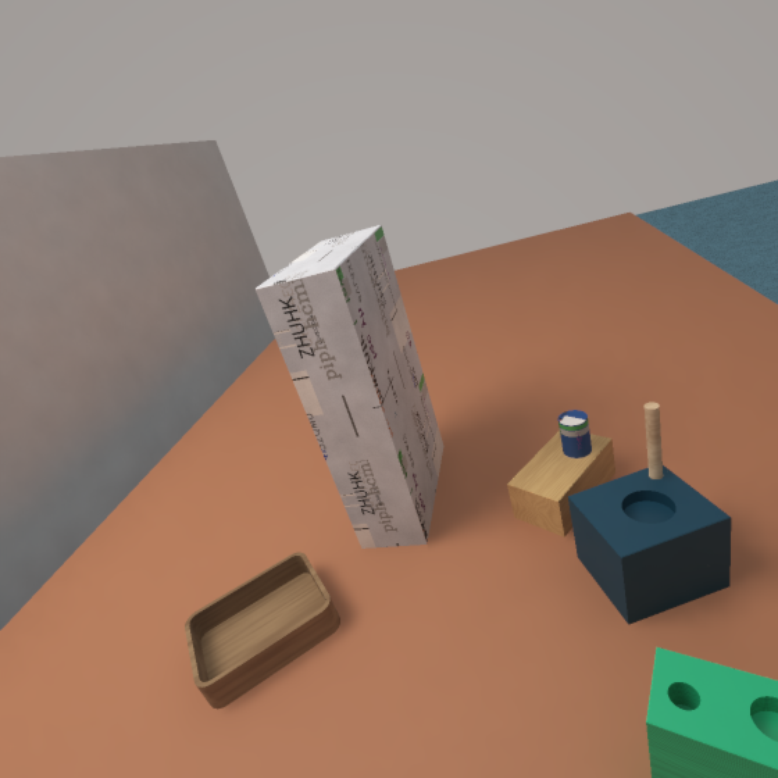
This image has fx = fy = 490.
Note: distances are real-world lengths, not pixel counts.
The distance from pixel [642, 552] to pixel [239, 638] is 27.9 cm.
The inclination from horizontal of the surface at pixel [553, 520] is 90 deg.
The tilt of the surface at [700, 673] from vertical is 90 deg.
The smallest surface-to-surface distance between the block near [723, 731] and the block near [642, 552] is 6.5 cm.
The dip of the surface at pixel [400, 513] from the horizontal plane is 90 deg.
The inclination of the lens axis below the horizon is 25 deg.
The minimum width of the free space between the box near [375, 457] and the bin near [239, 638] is 4.2 cm.
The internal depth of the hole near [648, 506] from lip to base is 0.9 cm.
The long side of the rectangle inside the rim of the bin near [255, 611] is 9.1 cm.
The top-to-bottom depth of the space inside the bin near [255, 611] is 2.0 cm.
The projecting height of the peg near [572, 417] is 3.1 cm.
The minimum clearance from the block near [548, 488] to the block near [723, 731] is 14.1 cm.
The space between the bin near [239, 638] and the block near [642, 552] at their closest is 17.3 cm.
